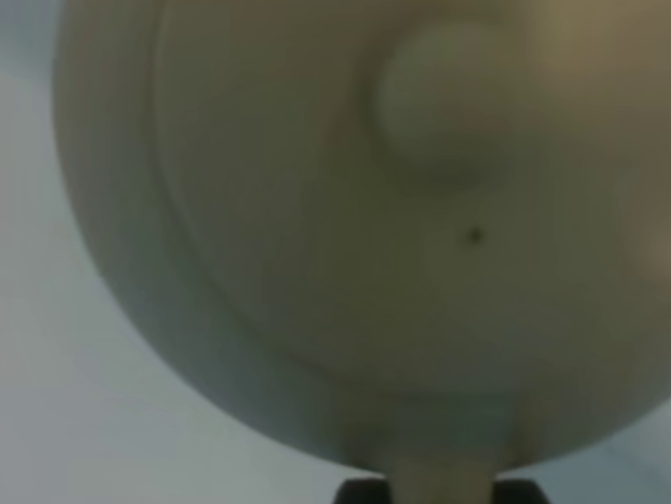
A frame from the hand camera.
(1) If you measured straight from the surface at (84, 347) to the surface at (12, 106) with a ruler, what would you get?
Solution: Close to 6.8 centimetres.
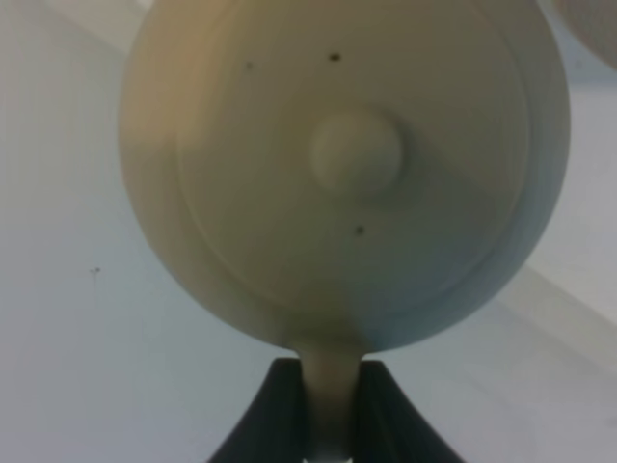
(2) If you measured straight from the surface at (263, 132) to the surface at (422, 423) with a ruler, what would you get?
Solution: Close to 5.9 centimetres.
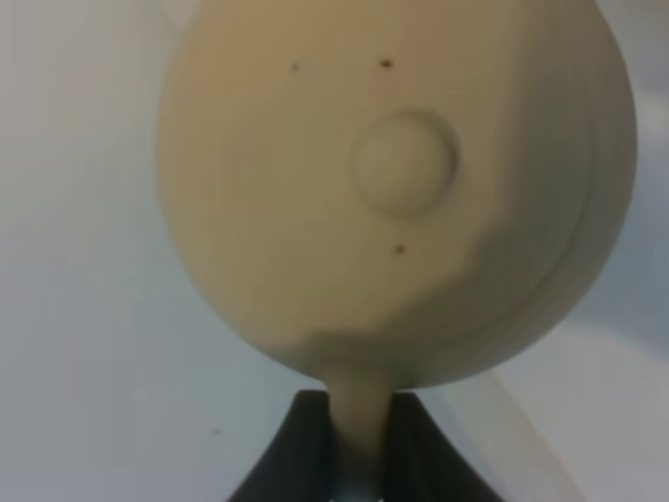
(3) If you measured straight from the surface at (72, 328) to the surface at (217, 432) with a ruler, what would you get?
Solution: Close to 8.3 centimetres.
